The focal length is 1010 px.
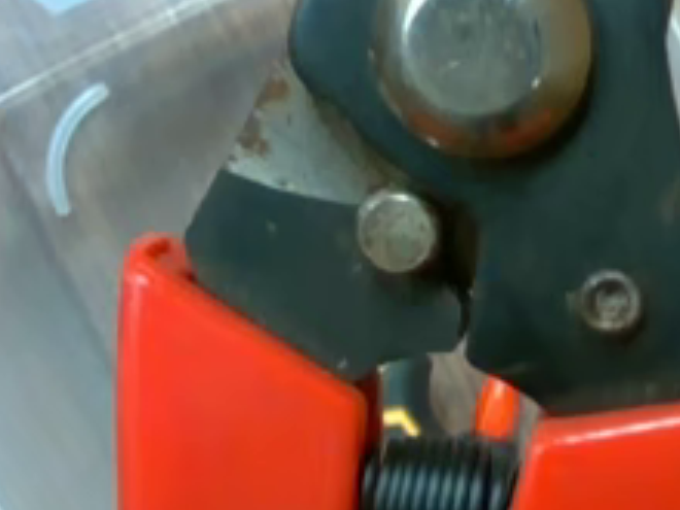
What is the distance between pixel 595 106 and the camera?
6.5 cm

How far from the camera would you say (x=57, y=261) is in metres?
0.314

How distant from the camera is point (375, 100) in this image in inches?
2.66

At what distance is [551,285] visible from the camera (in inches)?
2.69

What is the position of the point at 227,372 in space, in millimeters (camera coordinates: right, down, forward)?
(-7, 8, 73)

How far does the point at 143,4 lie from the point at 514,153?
0.265 meters

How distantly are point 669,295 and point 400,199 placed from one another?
19 mm

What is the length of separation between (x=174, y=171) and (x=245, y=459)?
9.56 inches

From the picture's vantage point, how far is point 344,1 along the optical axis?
0.067 metres

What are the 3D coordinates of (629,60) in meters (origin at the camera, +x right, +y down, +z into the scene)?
(0.018, -0.013, 0.064)

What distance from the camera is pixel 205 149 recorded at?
1.016 feet

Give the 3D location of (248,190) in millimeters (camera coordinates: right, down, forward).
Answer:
(-6, -4, 72)

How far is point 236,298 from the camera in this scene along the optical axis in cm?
7.4

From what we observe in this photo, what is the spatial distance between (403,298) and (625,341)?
0.016 meters

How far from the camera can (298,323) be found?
0.073m

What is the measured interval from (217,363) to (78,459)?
250mm

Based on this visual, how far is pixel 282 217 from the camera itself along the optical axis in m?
0.072
